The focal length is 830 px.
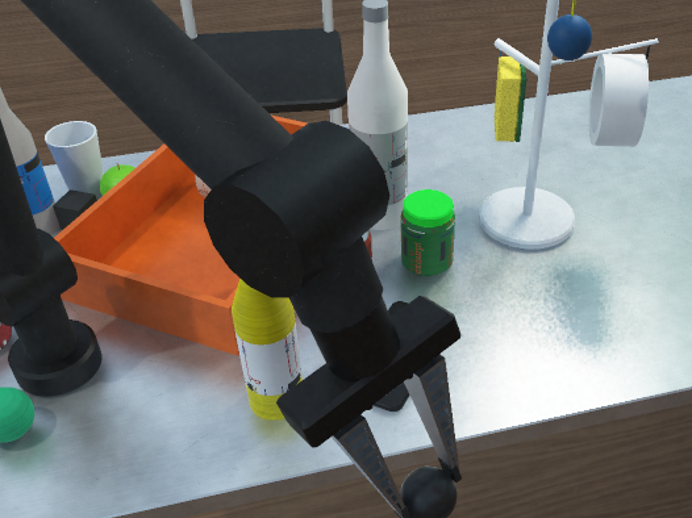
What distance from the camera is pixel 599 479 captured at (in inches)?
67.00

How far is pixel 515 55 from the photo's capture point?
1016 millimetres

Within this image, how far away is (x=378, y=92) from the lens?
1.002 metres

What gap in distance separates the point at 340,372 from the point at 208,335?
1.549 ft

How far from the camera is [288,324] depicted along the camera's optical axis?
0.809 meters

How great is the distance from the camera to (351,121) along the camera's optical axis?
1042 millimetres

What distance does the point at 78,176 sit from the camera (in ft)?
3.834

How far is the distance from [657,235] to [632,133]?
22.0 centimetres

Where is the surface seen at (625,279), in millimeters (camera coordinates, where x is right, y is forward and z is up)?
(355, 1025, -25)

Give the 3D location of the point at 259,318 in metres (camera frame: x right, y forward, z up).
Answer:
(-0.081, 0.789, -0.057)

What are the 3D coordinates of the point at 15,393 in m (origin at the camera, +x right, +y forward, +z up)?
(-0.336, 0.862, -0.138)

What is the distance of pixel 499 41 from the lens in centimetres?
103.8

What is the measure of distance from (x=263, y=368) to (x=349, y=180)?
41.9cm

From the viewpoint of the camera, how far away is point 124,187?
110.4cm

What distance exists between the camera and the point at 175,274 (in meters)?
1.070

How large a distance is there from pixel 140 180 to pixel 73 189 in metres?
0.121
